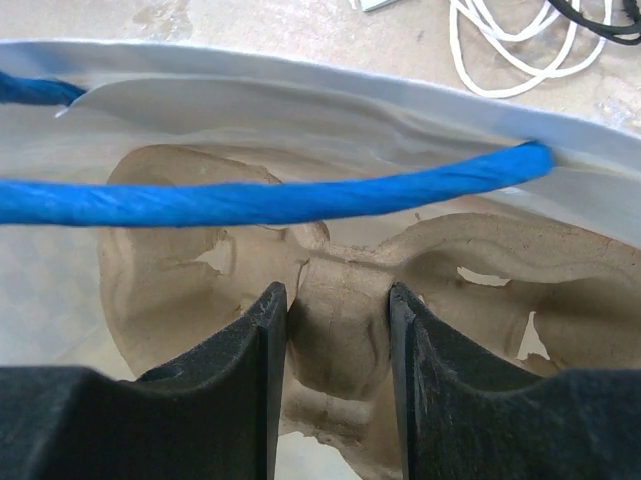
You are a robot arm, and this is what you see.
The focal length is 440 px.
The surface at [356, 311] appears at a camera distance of 13.4 centimeters.
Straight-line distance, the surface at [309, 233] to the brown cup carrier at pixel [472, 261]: 5.3 centimeters.
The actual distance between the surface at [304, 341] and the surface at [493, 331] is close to 8.8 centimeters.
